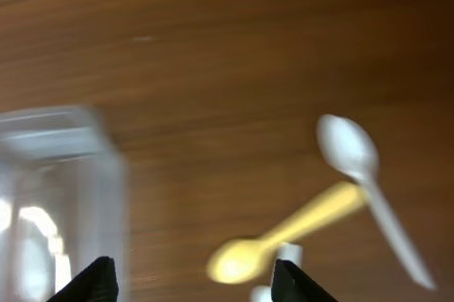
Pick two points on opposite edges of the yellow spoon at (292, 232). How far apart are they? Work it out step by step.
True span ≈ 16.4 cm
Edge pixels: (209, 277), (363, 194)
Span in the image = √((363 - 209)² + (277 - 194)²) = 175 px
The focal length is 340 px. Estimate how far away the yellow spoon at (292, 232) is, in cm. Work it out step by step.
Distance from the camera = focal length · true span / span in the image = 340 · 16.4 / 175 = 31.9 cm
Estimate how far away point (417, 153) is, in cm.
32.1
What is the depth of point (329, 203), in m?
0.32
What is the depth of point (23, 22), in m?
0.43
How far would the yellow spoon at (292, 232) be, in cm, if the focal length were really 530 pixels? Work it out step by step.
Distance from the camera = focal length · true span / span in the image = 530 · 16.4 / 175 = 49.7 cm
